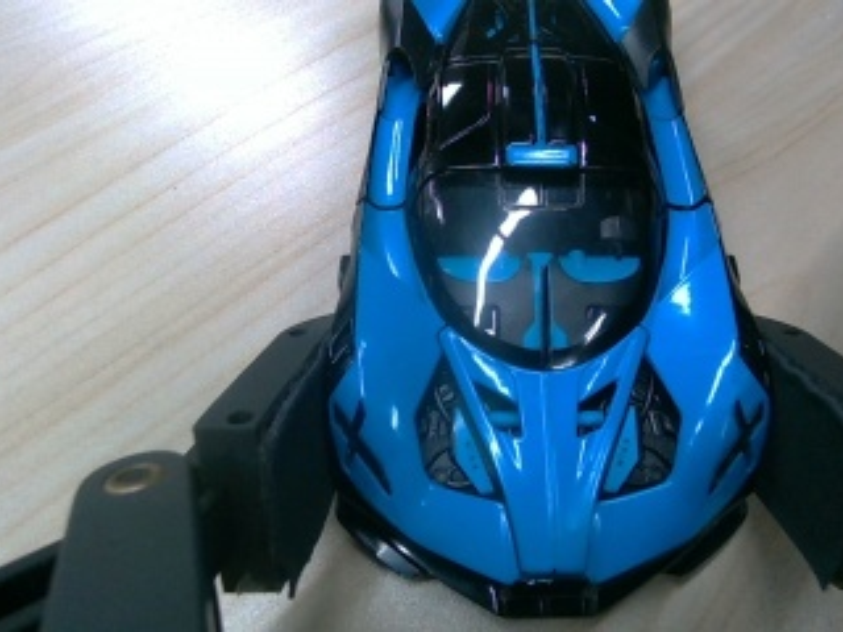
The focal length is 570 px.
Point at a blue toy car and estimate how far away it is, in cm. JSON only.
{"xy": [549, 401], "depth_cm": 7.7}
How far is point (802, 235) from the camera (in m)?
0.130
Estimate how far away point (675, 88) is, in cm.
10.5
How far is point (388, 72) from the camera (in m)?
0.104
